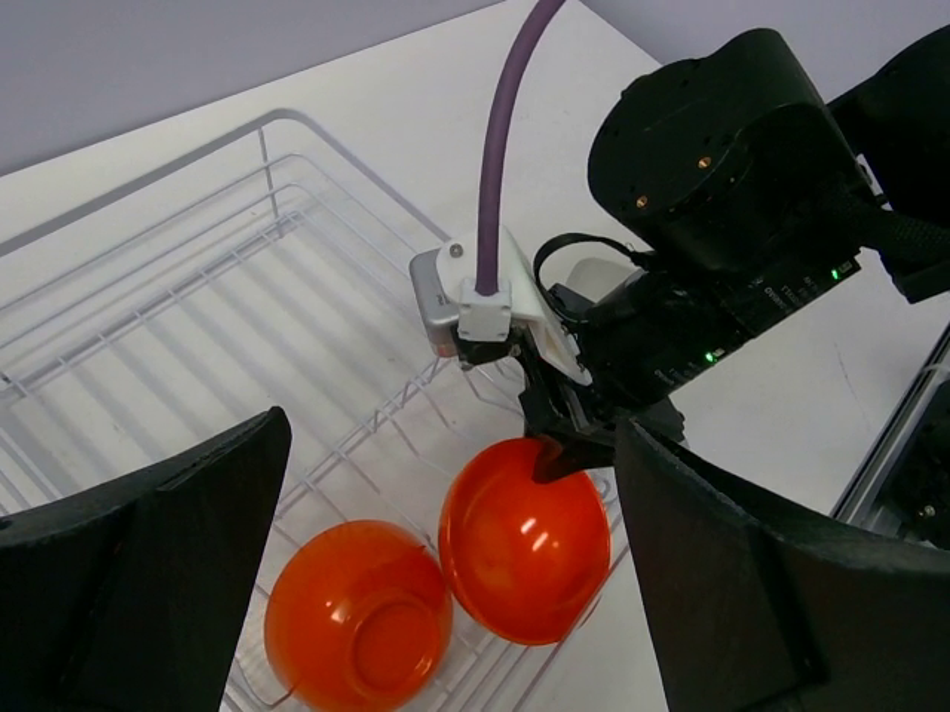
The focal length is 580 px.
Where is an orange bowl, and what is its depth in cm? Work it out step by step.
Position in the image: (358, 622)
Edges: (266, 615), (451, 615)
Size in the image = 451 - 266 = 185 px
Real size ~ 10.3 cm
Distance from the camera = focal length * real size / size in the image = 580 * 10.3 / 185 = 32.3 cm
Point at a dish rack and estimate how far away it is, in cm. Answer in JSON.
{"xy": [229, 285], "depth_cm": 49.5}
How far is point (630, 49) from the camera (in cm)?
80.5
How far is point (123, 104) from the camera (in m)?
0.527
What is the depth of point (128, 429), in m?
0.422
